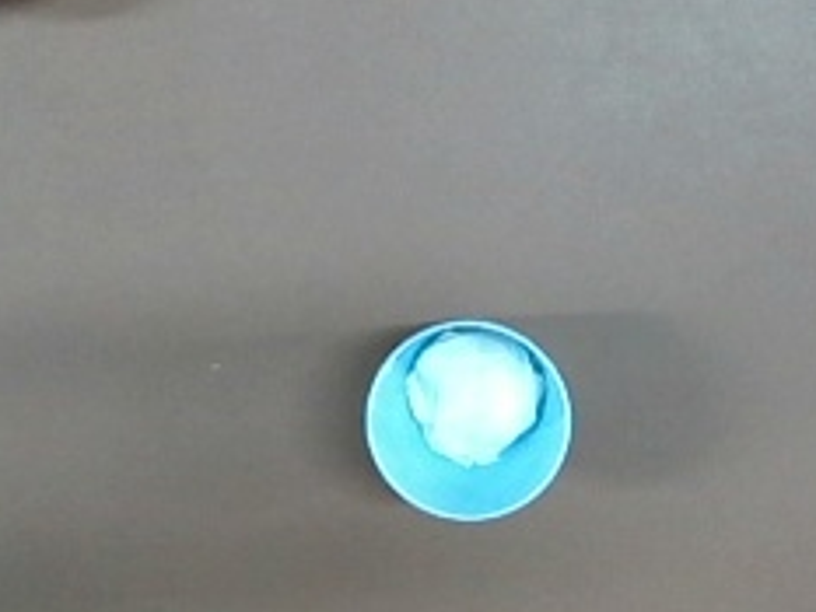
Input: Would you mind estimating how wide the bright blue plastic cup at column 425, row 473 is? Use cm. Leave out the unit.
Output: 8.4
